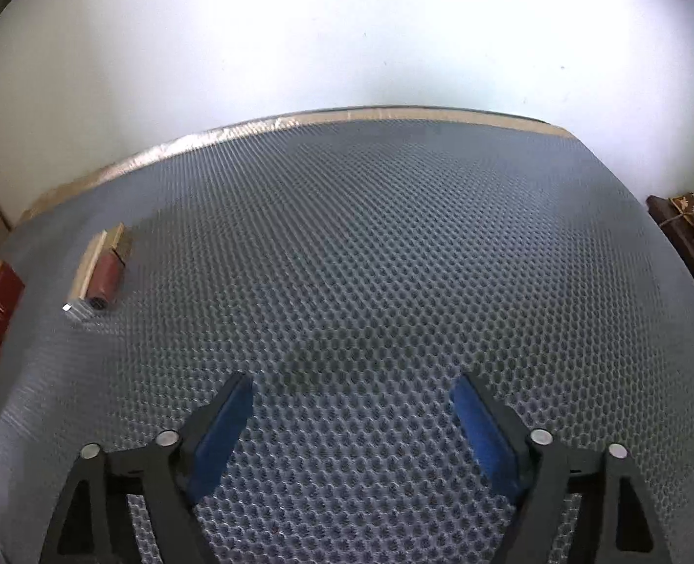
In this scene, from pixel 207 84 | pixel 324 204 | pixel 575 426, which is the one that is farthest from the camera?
pixel 207 84

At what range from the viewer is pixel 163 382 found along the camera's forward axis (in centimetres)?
17.1

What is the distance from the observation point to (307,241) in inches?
9.67

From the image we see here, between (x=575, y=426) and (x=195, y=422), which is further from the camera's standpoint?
(x=575, y=426)

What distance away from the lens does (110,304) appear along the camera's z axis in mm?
216

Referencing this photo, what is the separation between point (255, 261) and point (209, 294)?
44 millimetres

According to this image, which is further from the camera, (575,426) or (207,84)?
(207,84)

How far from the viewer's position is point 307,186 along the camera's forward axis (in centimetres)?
29.7

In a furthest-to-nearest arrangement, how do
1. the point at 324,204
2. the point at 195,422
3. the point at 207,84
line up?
the point at 207,84
the point at 324,204
the point at 195,422

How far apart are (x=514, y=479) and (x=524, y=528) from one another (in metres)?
0.020

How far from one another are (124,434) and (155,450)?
0.460ft

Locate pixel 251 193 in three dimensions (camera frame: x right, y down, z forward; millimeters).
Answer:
(-99, -94, 297)

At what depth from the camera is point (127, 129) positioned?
39.2 centimetres

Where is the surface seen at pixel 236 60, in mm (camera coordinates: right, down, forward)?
(-159, -329, 335)

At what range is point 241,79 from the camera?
36.1 cm

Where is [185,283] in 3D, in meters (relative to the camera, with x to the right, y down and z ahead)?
(-0.133, -0.001, 0.225)

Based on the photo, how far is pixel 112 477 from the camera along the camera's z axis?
53 mm

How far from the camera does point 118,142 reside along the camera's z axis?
408 mm

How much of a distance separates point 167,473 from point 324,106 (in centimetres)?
47.1

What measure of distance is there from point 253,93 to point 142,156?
0.239m

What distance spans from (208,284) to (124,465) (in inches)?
7.09

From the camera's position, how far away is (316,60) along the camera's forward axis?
0.346 m

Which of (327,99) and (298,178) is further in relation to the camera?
(327,99)
